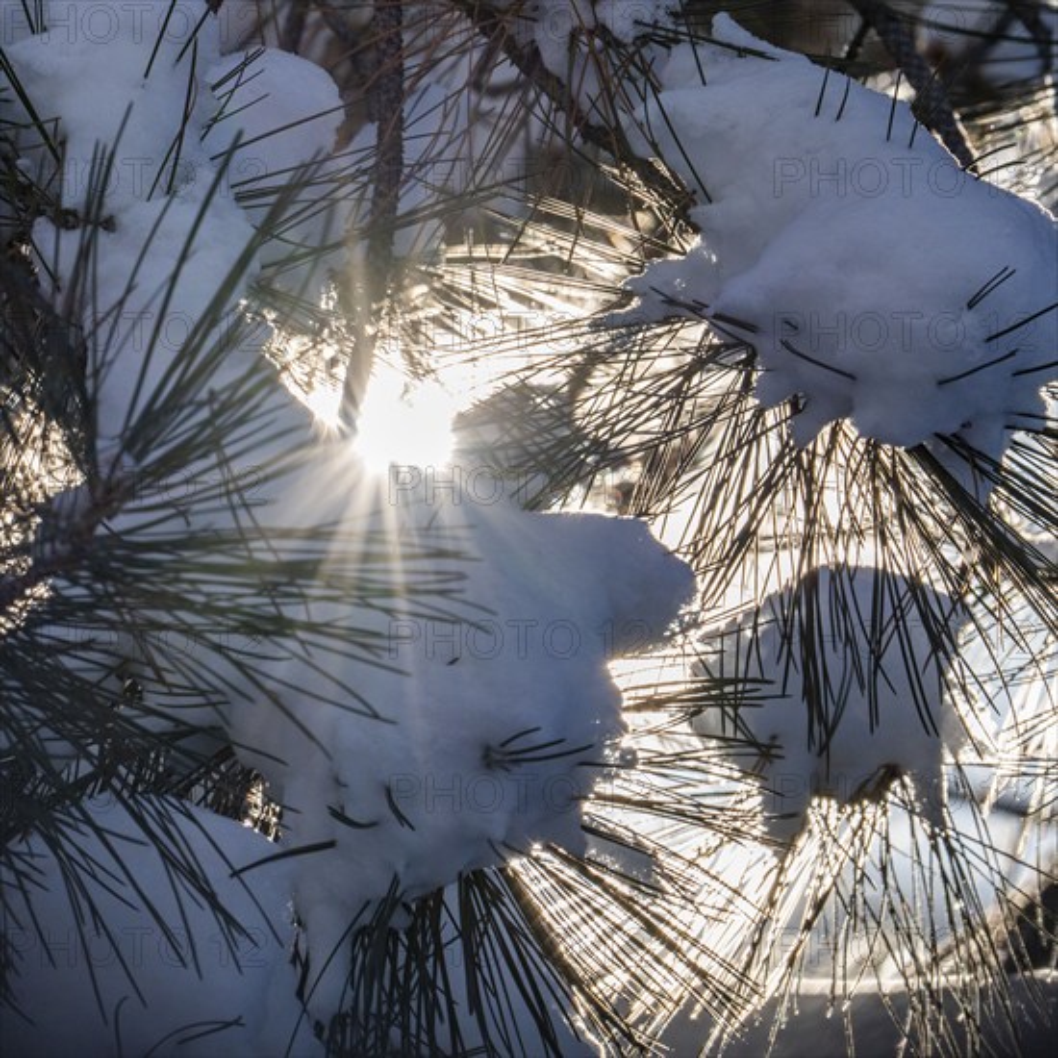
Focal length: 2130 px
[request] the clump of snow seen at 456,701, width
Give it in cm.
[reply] 18.6 cm
